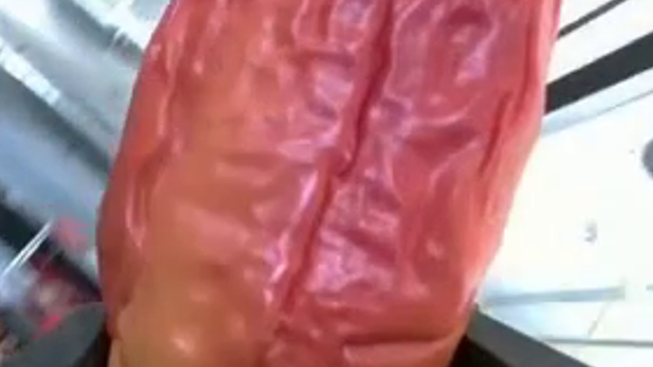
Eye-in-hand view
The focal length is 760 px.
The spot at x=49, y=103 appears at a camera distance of 4.829 metres.
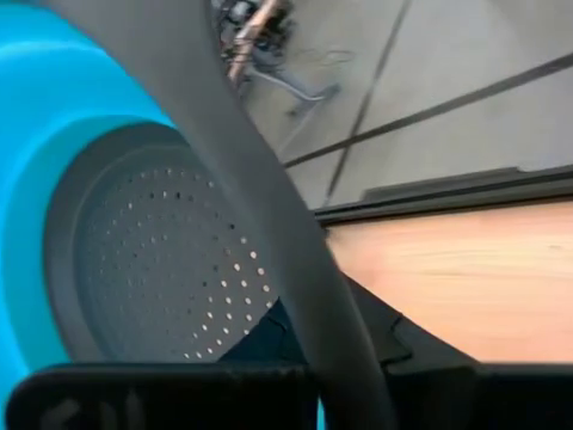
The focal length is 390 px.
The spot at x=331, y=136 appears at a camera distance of 2.719 metres.
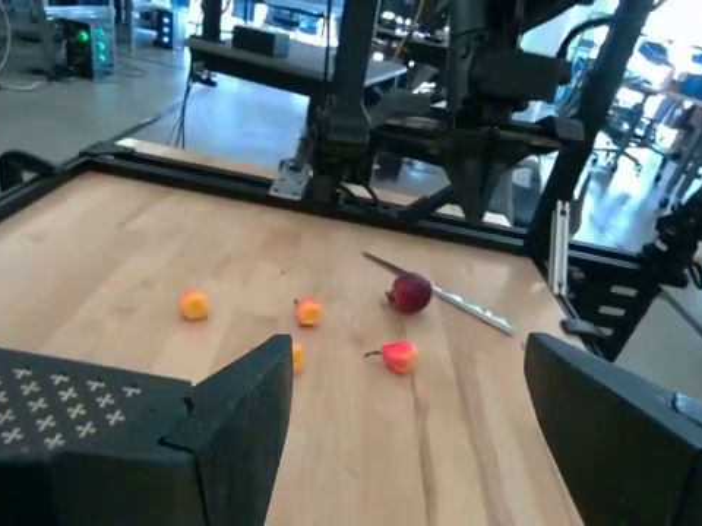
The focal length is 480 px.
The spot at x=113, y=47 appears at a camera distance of 4.647 metres.
